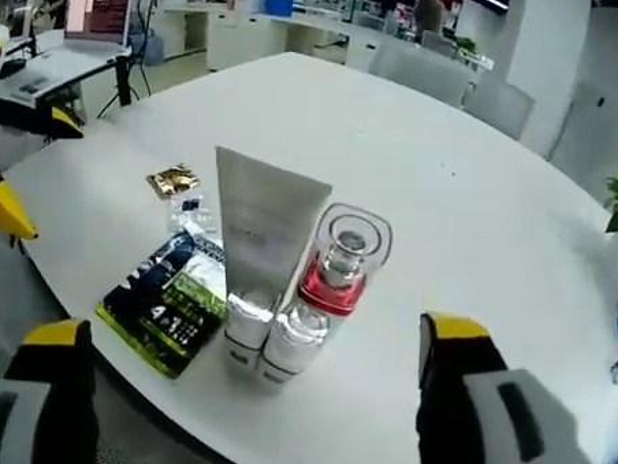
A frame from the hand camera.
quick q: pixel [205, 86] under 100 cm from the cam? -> Yes.
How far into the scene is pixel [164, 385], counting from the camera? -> 20.2 cm.
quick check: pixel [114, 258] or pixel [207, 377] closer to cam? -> Pixel [207, 377].
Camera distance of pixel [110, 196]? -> 32.9 cm.
